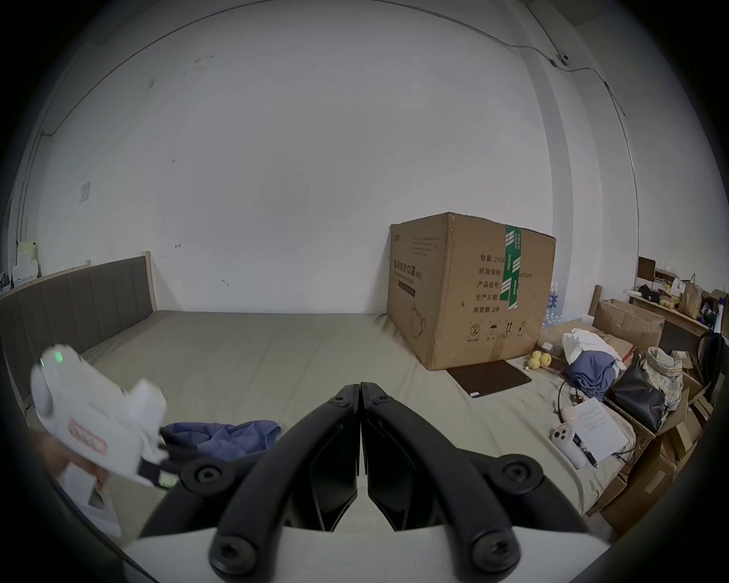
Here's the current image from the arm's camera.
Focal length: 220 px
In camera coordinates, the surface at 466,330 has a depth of 25 inches.
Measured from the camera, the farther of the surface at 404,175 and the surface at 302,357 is the surface at 404,175.
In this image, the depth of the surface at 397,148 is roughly 41 inches.
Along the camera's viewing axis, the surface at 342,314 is 45 inches out.
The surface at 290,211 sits 41 inches from the camera.
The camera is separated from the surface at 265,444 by 13 inches.
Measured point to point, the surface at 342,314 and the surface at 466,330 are 27 inches apart.
